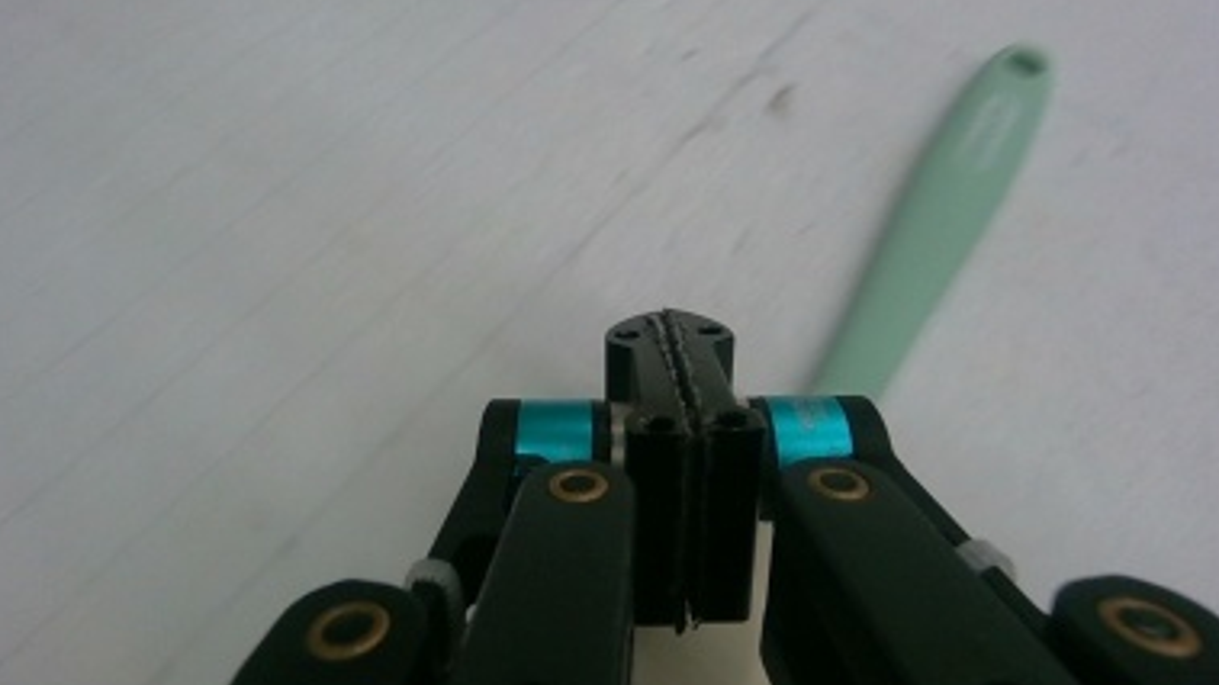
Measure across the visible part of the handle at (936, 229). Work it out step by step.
True size: about 1.7 cm
Edge pixels: (895, 205), (970, 249)
Size in the image = sqrt((970 - 895)^2 + (249 - 205)^2) = 87 px
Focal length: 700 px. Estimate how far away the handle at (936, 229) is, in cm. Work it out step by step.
Depth = focal length * true size / size in the image = 700 * 1.7 / 87 = 13.7 cm
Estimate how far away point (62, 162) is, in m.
0.152
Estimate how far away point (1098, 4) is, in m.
0.171
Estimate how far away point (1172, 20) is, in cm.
16.8
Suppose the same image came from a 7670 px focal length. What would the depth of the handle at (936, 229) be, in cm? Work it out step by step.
Depth = focal length * true size / size in the image = 7670 * 1.7 / 87 = 149.9 cm
